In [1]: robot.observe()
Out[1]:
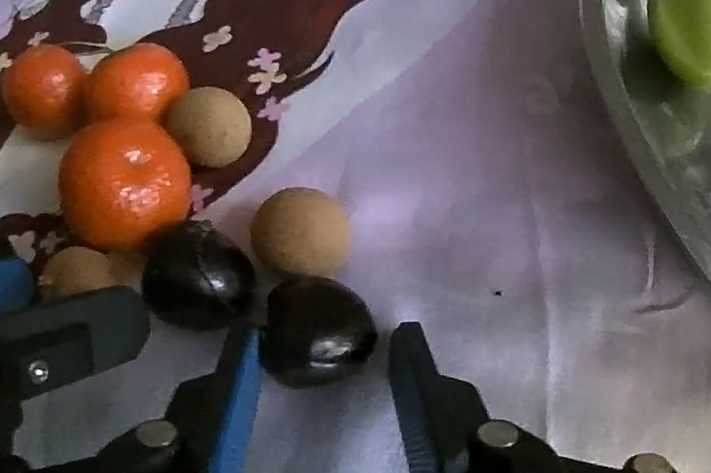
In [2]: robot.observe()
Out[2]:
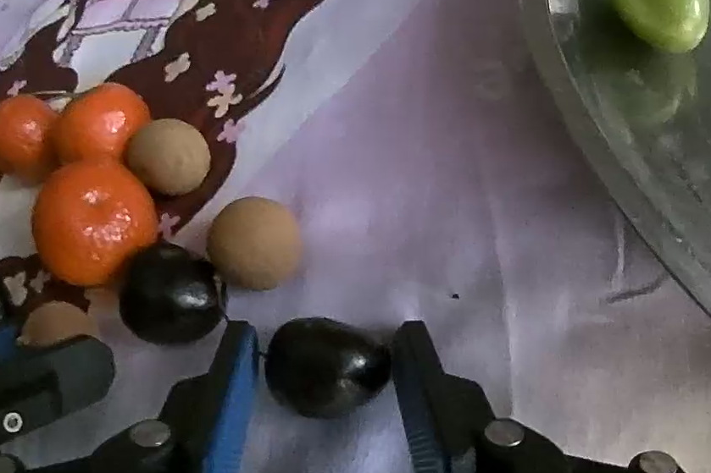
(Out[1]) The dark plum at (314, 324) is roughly 2.8 cm across.
